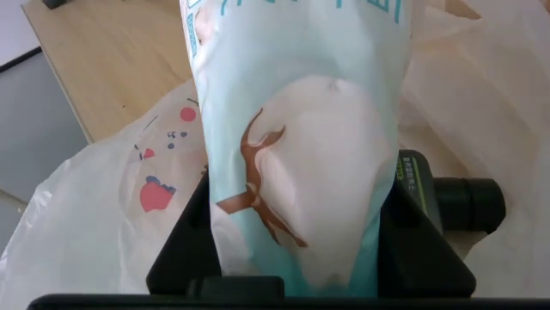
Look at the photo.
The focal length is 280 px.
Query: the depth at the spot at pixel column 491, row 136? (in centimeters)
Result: 17.9 centimeters
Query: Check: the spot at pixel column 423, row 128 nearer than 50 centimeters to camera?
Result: yep
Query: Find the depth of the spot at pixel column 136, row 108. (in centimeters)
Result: 35.3 centimeters
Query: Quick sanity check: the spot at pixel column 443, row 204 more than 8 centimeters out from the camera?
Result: yep
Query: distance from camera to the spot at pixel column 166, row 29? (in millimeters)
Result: 467 millimeters
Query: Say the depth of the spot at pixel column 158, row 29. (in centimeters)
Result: 47.3 centimeters
